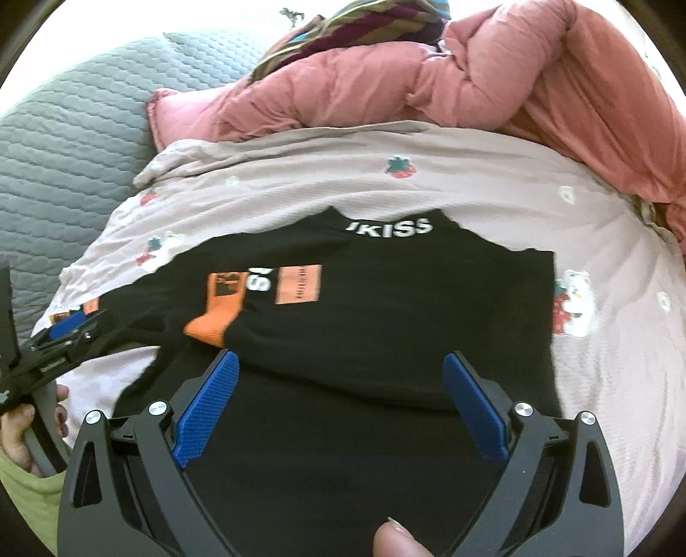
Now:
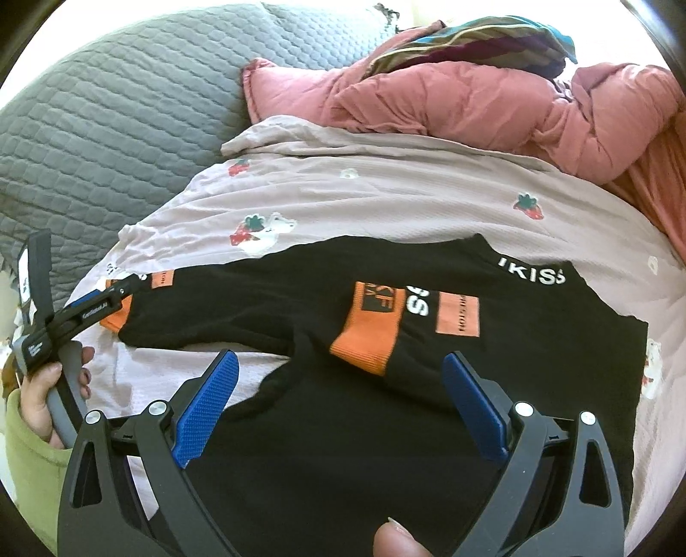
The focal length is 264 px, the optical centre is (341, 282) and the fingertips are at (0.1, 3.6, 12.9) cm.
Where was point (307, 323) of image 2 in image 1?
[176, 315]
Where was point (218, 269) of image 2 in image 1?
[127, 288]
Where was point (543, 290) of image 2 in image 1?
[400, 243]
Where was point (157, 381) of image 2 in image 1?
[89, 386]
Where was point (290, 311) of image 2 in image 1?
[167, 308]
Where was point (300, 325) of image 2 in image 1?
[171, 318]
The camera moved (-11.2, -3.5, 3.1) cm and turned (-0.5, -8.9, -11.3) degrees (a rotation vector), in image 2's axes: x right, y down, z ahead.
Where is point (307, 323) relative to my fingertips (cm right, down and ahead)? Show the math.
Same point in image 1: (176, 315)
Lens distortion: too large to triangulate
Depth ≈ 23.5 cm
Right of the camera = (x - centre x) · depth / focal length = (307 - 341) · 23.5 / 264 = -3.0 cm
Down from the camera = (y - centre y) · depth / focal length = (323 - 282) · 23.5 / 264 = 3.6 cm
Offset = (right, down, depth) - fingertips = (-3.0, 3.6, 23.5) - (0.1, 3.6, 12.9) = (-3.1, 0.0, 10.6) cm
Is that point where the fingertips would close? no
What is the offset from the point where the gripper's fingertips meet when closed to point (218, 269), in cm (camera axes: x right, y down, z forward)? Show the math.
Same point in image 1: (127, 288)
Lens distortion: too large to triangulate
Depth ≈ 32.5 cm
Right of the camera ≈ -16.4 cm
Down from the camera ≈ -1.7 cm
Offset = (right, down, depth) - fingertips = (-16.4, -1.7, 32.5) - (0.1, 3.6, 12.9) = (-16.5, -5.3, 19.6) cm
Is that point where the fingertips would close? no
